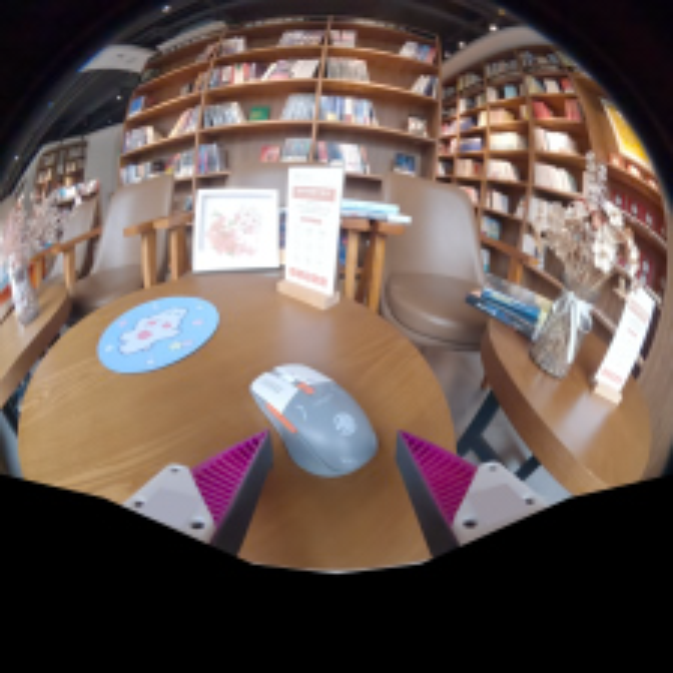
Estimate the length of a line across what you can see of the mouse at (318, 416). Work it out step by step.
Physical span ~ 6.3 cm
Opposite edges: (283, 439), (349, 397)
Span in the image = sqrt((349 - 283)**2 + (439 - 397)**2) = 78 px
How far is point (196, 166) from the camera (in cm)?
141.3
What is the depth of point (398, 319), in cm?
73.9
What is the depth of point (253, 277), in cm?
50.2
